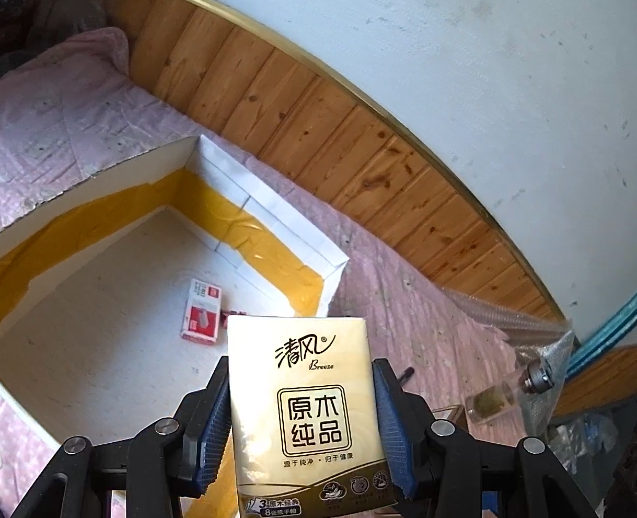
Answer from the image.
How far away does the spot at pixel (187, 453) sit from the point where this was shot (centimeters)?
Approximately 6.4 cm.
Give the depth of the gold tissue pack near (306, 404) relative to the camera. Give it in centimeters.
Approximately 9.5 cm.
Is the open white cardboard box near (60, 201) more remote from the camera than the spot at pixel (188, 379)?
No.
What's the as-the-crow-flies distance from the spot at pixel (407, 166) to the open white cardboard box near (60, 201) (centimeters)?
Approximately 58.5 cm.
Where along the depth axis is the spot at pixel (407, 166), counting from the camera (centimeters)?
Approximately 61.1 cm.
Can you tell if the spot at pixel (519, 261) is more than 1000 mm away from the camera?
No.
